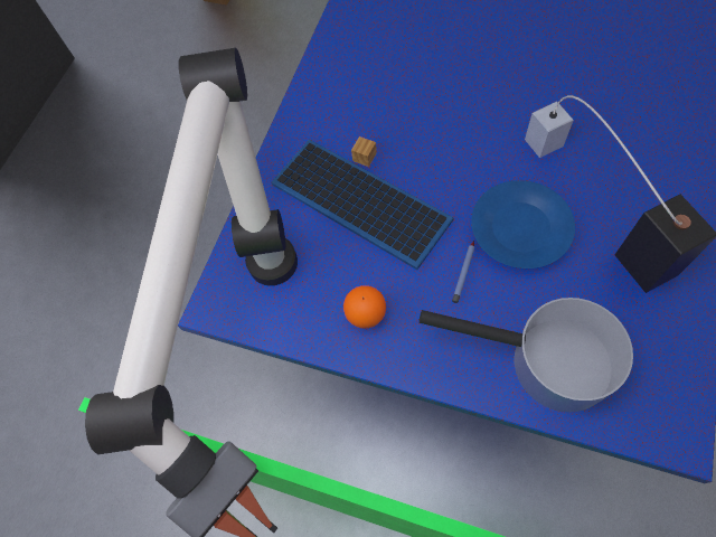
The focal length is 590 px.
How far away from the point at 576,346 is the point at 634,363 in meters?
0.10

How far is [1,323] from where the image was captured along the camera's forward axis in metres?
1.89

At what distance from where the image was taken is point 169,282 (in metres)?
0.74

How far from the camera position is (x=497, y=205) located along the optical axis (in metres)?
1.16

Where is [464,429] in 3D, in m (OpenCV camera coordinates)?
(0.298, 0.448, 1.640)

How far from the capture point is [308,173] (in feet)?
3.97

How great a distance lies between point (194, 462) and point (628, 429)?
2.260 feet

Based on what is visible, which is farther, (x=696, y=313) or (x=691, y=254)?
(x=696, y=313)

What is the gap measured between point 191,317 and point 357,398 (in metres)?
0.72

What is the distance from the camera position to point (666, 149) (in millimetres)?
1189

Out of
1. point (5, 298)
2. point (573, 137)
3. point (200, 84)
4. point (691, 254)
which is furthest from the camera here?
point (5, 298)

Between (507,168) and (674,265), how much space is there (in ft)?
1.23

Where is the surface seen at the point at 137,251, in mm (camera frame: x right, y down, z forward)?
(-741, -58, 1971)

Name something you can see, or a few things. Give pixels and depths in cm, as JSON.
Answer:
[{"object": "keyboard", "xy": [364, 204], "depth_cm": 116.9}, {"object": "cube", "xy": [364, 151], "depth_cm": 119.8}, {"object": "marker", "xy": [463, 273], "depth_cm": 109.3}, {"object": "plate", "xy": [523, 224], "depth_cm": 113.6}]

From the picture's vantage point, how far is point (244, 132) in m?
0.90

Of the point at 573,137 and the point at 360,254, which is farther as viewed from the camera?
the point at 573,137

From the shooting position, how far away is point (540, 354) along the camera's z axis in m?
1.02

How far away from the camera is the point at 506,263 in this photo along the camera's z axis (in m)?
1.09
